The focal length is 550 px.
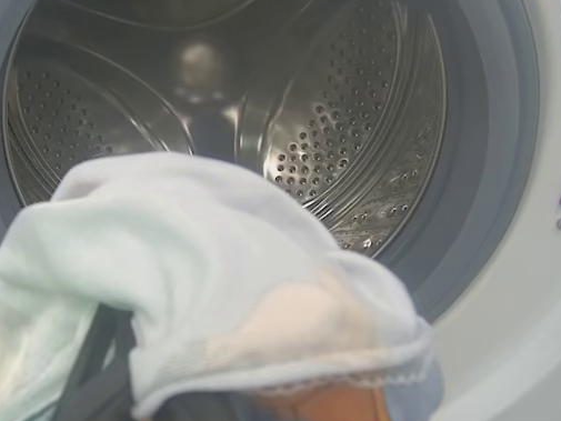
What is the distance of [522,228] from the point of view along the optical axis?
1.169 feet

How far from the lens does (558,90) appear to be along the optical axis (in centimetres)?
32.0

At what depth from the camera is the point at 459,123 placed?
35.1 cm

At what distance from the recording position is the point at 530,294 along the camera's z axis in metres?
0.378

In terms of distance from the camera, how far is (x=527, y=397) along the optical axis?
391 millimetres

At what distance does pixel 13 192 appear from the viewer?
0.331m

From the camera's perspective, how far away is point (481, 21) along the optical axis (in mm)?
291

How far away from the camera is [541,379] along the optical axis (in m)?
0.387

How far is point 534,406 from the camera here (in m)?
0.396
